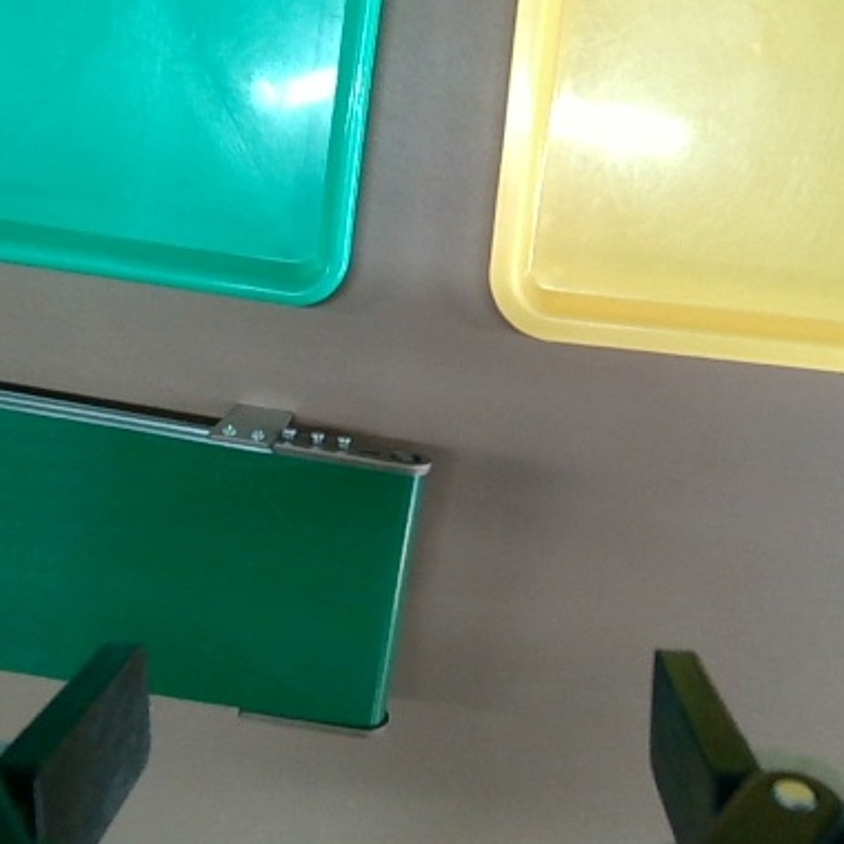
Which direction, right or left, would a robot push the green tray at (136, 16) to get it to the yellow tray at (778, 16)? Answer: right
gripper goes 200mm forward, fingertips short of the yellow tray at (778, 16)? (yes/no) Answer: yes
